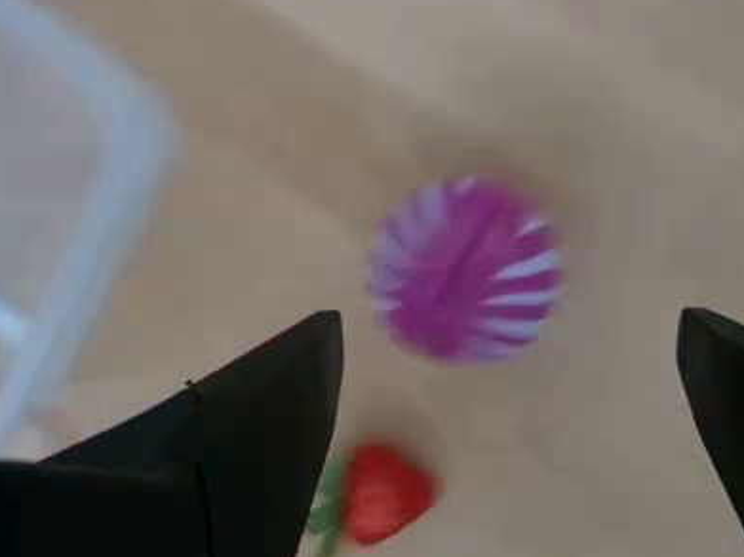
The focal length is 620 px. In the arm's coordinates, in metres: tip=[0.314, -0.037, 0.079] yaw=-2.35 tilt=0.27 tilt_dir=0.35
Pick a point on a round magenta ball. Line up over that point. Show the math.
Round magenta ball: pixel (467, 267)
Where the gripper would land: (541, 249)
Gap right in the picture ≈ -0.019 m
Gap up in the picture ≈ -0.005 m
Picture right, in the arm's axes = (cos(yaw), sin(yaw)) = (cos(-2.35), sin(-2.35)) = (-0.703, -0.711)
Picture up, in the arm's axes = (-sin(yaw), cos(yaw)) = (0.711, -0.703)
Move = gap right × picture right + gap up × picture up = -0.019 × (-0.703, -0.711) + (-0.005) × (0.711, -0.703) = (0.010, 0.017) m
New position = tip + move = (0.314, -0.037) + (0.010, 0.017) = (0.324, -0.020) m
Length of the move = √(0.010² + 0.017²) = 0.01972 m
Lined up before moving (within 0.02 m)? 0.01972 < 0.02, so yes
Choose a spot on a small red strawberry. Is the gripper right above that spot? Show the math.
Small red strawberry: pixel (387, 491)
Where the gripper would land: (541, 249)
Gap right in the picture ≈ -0.047 m
Gap up in the picture ≈ -0.085 m
Picture right, in the arm's axes = (cos(yaw), sin(yaw)) = (cos(-2.35), sin(-2.35)) = (-0.703, -0.711)
Picture up, in the arm's axes = (-sin(yaw), cos(yaw)) = (0.711, -0.703)
Move = gap right × picture right + gap up × picture up = -0.047 × (-0.703, -0.711) + (-0.085) × (0.711, -0.703) = (-0.027, 0.093) m
New position = tip + move = (0.314, -0.037) + (-0.027, 0.093) = (0.287, 0.056) m
Length of the move = √((-0.027)² + 0.093²) = 0.097 m
Lined up (within 0.02 m)? 0.097 ≥ 0.02, so no
